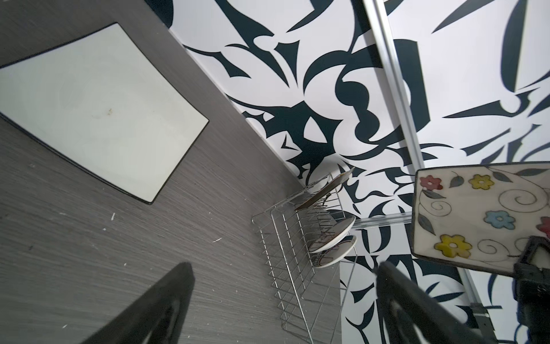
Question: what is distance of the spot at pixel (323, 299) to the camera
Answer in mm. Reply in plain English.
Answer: I'd estimate 698 mm.

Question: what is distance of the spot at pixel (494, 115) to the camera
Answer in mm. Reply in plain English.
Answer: I'd estimate 508 mm.

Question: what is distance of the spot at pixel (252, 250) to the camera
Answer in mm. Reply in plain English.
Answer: I'd estimate 484 mm.

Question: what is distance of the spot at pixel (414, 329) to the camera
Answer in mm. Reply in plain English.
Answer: I'd estimate 77 mm.

